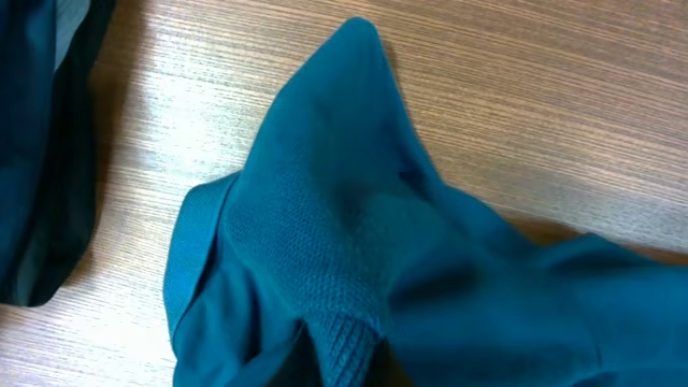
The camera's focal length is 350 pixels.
Question: What depth would a depth sensor at the camera report for point (490, 257)?
Answer: It's 236 mm away.

Question: How much distance lies between point (490, 257) and point (409, 41), point to point?
Answer: About 157 mm apart.

Question: What's the camera's distance to point (531, 41)?
Answer: It's 235 mm away.

Question: At what distance from the camera does point (409, 25) appear?
Answer: Looks like 236 mm.

